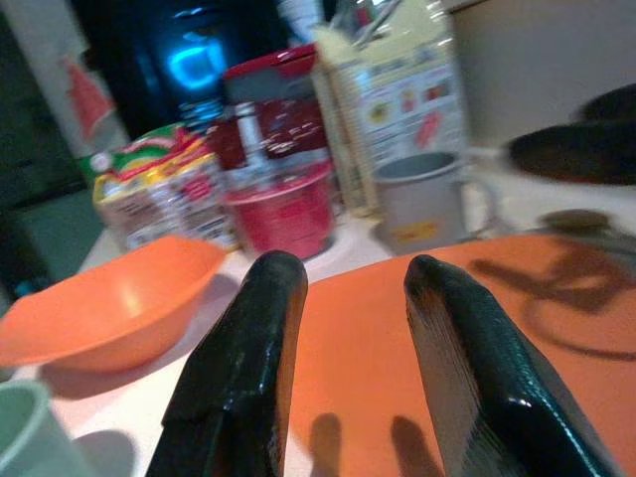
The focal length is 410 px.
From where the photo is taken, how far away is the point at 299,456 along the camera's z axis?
0.660 ft

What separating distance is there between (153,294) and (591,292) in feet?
1.194

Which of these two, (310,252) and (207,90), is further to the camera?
(207,90)

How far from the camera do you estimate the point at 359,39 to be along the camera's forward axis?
481mm

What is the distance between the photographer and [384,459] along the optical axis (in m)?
0.182

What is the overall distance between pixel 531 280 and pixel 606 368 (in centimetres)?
8.3

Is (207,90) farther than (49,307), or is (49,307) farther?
(207,90)

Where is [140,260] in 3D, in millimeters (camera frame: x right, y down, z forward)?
(-188, 23, 415)

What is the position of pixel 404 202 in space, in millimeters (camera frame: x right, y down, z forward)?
(70, -31, 342)

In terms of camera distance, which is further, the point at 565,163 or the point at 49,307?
the point at 49,307

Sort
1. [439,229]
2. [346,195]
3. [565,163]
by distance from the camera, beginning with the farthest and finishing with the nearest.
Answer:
1. [346,195]
2. [439,229]
3. [565,163]

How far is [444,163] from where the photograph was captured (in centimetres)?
37.5

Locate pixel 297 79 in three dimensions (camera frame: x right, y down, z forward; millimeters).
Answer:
(-32, -209, 525)

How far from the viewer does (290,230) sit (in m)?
0.414

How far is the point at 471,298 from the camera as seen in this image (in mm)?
73

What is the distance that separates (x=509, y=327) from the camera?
6.7cm

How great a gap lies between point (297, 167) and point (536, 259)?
29.8 centimetres

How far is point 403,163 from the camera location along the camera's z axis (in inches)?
15.62

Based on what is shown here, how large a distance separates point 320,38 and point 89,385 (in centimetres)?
39.1

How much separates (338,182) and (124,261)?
0.872ft

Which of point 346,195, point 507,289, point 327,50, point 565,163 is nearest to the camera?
point 565,163

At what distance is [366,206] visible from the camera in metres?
0.485

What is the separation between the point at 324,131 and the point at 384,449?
15.06 inches
